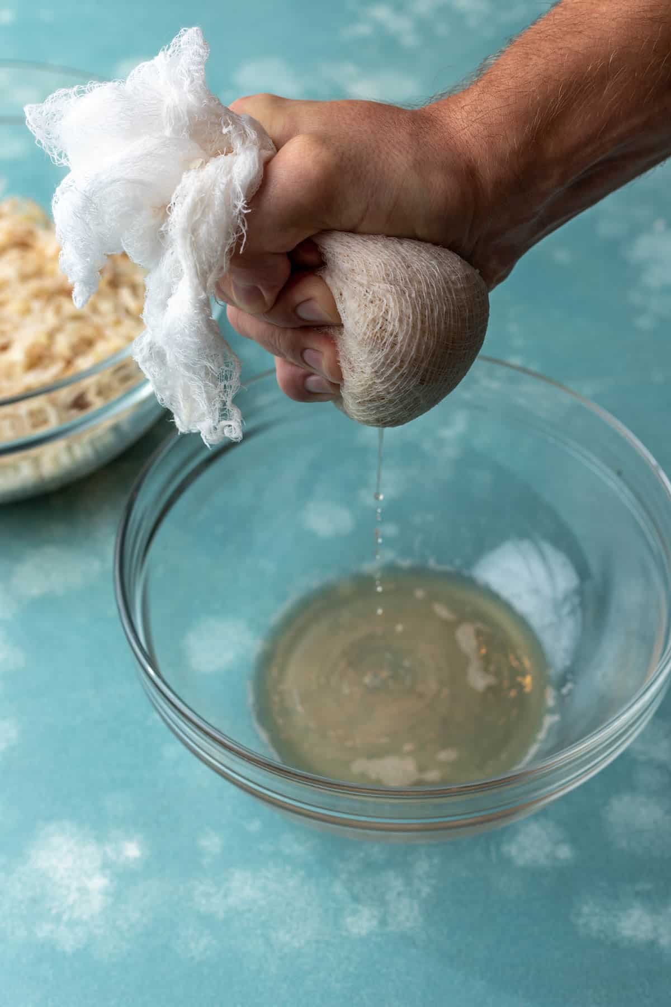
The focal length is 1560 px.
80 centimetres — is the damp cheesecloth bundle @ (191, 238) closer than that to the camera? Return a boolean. True
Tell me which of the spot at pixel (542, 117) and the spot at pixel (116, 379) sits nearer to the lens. The spot at pixel (542, 117)
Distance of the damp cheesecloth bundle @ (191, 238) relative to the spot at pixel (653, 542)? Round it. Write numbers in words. Thirty-two centimetres
